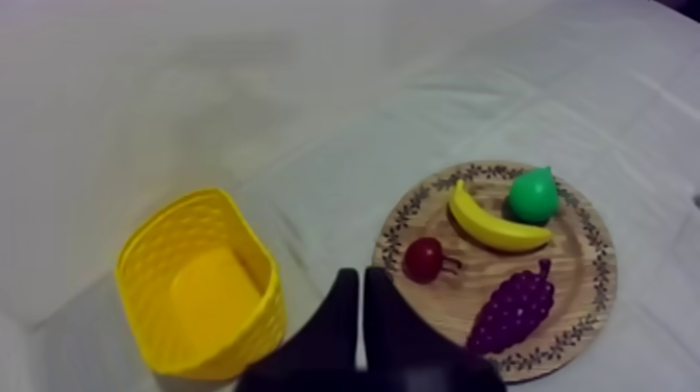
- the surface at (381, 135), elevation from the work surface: 0 inches
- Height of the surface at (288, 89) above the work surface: 4 inches
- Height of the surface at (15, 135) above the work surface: 12 inches
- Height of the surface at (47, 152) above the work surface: 9 inches
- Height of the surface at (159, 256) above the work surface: 2 inches
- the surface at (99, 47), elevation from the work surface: 13 inches
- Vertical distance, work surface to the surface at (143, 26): 12 inches
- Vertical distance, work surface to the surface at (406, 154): 0 inches
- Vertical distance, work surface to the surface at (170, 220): 4 inches
